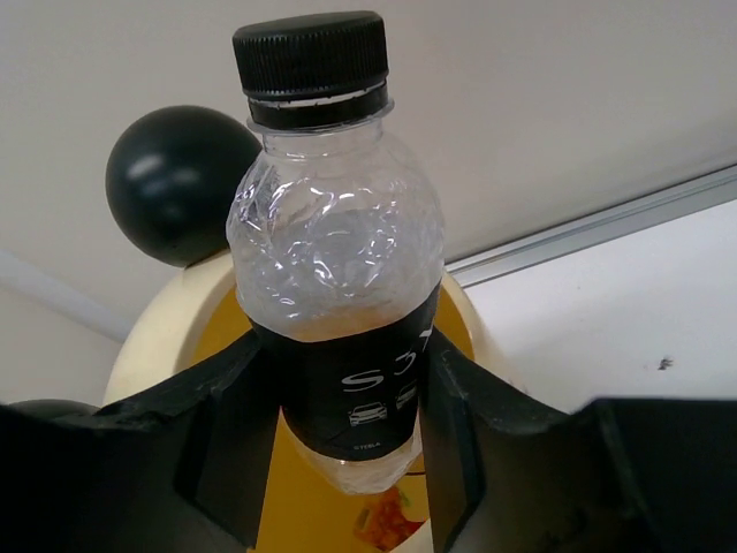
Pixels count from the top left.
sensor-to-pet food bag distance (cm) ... No pet food bag in view
pixel of the black-capped bottle ... (334,230)
